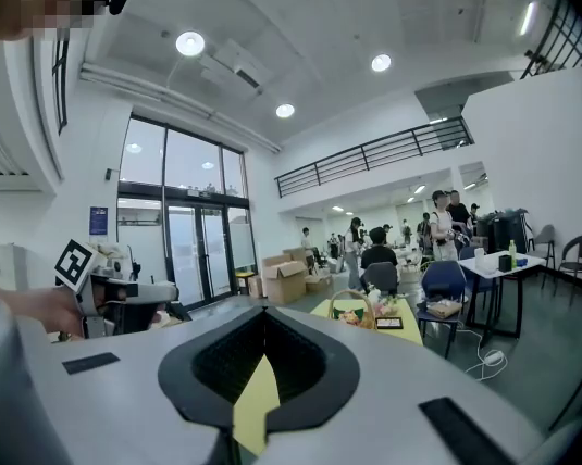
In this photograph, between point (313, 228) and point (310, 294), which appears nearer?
point (310, 294)

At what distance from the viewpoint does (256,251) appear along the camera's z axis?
4.776m

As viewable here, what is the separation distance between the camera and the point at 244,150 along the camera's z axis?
4769 mm

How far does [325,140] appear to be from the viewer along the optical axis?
188.46 inches

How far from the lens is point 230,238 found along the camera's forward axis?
4111mm

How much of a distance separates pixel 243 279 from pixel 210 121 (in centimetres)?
429.1

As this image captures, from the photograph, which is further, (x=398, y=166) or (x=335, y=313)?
(x=398, y=166)

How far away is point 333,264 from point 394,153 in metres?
4.121

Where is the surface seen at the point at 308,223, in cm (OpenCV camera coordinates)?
(74.8, -39.2, 707.7)

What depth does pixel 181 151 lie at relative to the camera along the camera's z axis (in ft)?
10.384

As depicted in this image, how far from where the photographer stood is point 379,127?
157.42 inches

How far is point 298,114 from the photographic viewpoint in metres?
4.488

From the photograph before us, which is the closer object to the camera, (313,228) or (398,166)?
(398,166)

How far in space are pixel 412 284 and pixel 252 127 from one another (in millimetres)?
5972

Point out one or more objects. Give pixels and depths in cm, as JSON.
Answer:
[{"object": "basket", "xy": [353, 312], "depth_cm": 57.5}]

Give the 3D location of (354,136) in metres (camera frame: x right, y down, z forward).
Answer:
(1.920, -2.791, 4.361)

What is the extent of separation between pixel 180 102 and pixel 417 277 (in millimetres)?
6556

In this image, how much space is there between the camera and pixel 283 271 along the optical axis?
315.2cm
